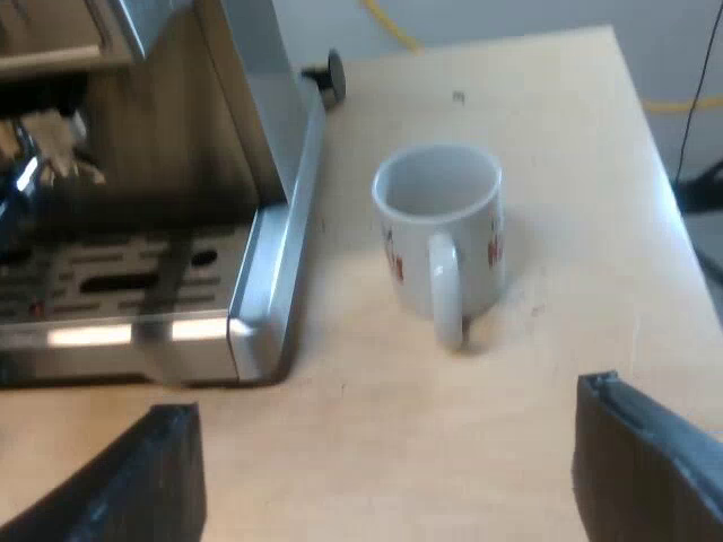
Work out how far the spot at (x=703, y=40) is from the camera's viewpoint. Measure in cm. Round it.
105 cm
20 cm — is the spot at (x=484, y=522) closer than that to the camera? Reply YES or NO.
NO
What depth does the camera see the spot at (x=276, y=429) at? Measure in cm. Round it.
43 cm
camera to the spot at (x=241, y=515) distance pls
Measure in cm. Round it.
40 cm
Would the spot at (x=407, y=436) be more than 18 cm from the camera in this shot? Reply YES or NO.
YES
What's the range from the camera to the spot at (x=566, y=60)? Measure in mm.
687 mm
